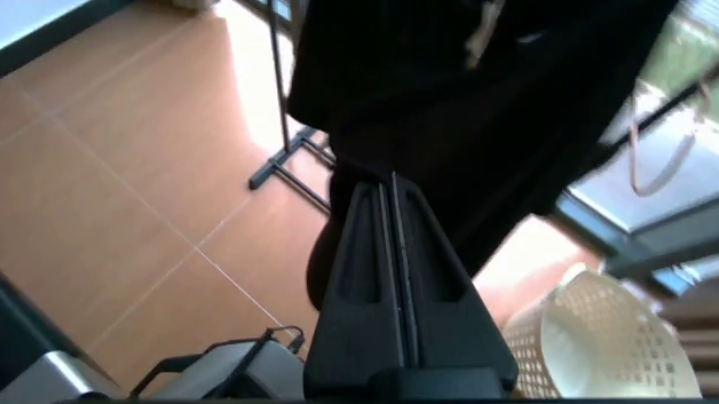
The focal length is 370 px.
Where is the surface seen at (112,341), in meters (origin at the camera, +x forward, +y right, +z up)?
(1.109, -0.748, -0.424)

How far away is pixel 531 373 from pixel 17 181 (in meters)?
1.74

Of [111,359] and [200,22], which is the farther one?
[200,22]

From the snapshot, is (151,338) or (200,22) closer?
(151,338)

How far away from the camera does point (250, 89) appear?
1490mm

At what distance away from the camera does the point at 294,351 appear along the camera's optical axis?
95.6 centimetres

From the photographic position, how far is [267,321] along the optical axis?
3.921 feet

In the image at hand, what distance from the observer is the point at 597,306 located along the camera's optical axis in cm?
114.4

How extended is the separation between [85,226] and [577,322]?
1.68 meters

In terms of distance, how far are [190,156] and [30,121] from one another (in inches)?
22.98

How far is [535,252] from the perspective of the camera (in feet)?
4.54

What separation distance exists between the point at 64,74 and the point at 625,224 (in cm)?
219.5

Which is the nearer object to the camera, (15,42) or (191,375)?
(191,375)

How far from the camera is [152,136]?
4.502 feet

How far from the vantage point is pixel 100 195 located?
1.27 metres

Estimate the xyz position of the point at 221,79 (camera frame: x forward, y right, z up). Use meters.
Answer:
(1.487, -0.554, 0.492)

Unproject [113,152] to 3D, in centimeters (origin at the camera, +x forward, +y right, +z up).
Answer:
(133.1, -88.9, 17.8)

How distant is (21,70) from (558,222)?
84.09 inches

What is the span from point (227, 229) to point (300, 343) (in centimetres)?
52.4

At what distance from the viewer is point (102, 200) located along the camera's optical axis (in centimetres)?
126.5

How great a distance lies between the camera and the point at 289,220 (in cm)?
133.0
